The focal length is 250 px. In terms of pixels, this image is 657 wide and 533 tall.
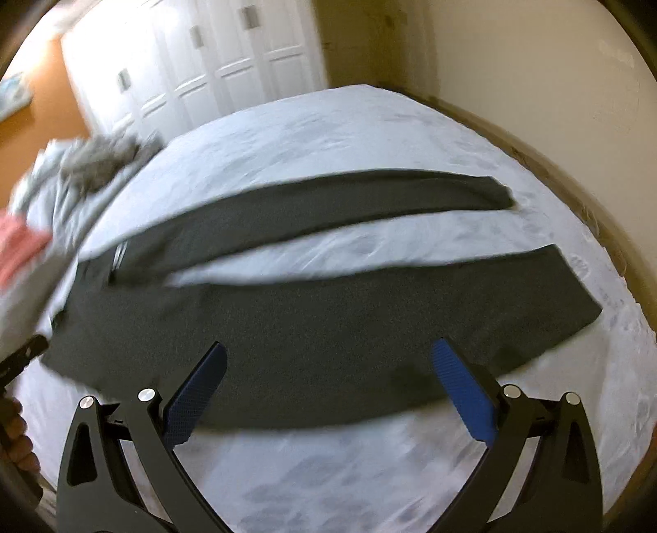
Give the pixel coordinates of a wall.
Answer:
(534, 61)

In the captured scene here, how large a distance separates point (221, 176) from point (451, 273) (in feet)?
1.622

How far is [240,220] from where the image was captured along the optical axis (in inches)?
13.44

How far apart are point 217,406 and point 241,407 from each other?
0.077 ft

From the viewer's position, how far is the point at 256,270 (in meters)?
0.276

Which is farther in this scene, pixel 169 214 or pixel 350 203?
pixel 169 214

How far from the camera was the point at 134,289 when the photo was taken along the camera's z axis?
28.9cm

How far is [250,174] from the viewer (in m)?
0.464

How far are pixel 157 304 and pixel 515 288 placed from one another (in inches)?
15.72

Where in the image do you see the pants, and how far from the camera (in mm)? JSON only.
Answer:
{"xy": [328, 332], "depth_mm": 207}

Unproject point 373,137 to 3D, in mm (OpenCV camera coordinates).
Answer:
(97, -282, 492)

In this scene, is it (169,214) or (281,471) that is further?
(169,214)

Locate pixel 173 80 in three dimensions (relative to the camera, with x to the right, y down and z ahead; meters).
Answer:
(-1.248, -1.501, 1.320)

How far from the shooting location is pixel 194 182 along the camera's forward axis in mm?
520

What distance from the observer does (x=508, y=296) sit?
193 millimetres

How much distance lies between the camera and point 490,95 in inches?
49.31

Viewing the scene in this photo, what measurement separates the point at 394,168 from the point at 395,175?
30mm

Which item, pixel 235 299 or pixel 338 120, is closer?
pixel 235 299

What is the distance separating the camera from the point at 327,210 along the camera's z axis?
0.320 metres
